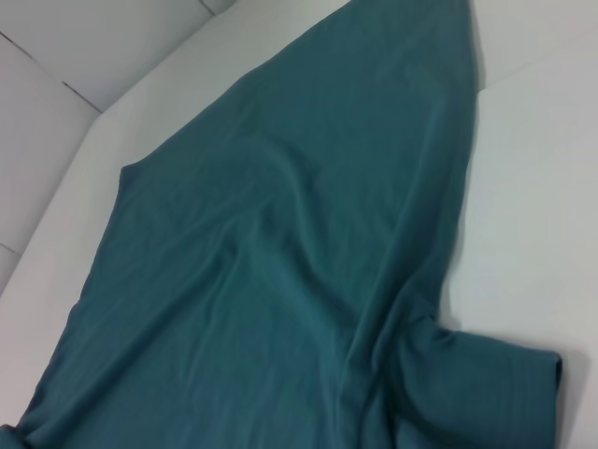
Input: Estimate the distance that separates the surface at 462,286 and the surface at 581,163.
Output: about 3.4 in
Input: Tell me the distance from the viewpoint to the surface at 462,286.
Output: about 11.7 in
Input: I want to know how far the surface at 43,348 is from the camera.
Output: about 26.4 in
